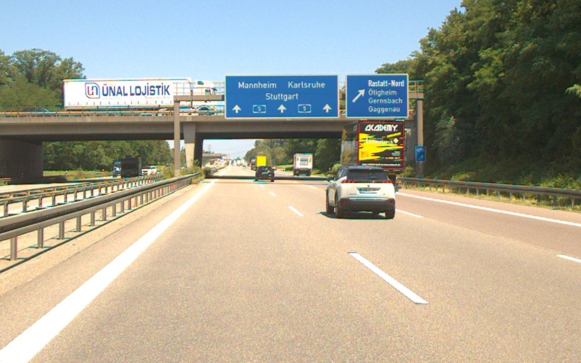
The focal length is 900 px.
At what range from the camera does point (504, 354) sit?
7.50 metres

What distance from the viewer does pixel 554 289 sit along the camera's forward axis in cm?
1160

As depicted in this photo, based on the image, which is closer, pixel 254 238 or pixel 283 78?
pixel 254 238

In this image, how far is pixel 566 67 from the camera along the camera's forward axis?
50000mm

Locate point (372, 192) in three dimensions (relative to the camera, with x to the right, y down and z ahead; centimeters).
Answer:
(233, 29, 2551)

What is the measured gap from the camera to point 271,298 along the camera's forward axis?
406 inches

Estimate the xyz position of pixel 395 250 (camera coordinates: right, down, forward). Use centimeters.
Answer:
(192, 121, 1661)

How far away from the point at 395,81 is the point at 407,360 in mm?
68975

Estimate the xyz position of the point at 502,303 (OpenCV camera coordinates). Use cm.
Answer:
(240, 132, 1028)

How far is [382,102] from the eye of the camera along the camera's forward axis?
246 ft

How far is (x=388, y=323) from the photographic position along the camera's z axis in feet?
28.9

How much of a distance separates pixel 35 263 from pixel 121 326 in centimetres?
577

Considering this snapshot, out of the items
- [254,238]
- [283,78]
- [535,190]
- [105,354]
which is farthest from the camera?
[283,78]

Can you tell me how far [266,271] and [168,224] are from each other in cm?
1025

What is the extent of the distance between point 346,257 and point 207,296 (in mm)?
4955

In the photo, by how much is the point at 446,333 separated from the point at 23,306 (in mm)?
4454

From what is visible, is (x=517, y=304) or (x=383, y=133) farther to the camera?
(x=383, y=133)

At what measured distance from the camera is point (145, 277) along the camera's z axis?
39.7 feet

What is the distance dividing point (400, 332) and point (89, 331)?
2856 mm

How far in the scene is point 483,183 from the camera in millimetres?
47942

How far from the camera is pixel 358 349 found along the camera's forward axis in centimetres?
755

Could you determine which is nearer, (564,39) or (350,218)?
(350,218)

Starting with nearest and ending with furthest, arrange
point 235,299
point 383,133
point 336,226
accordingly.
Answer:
point 235,299, point 336,226, point 383,133
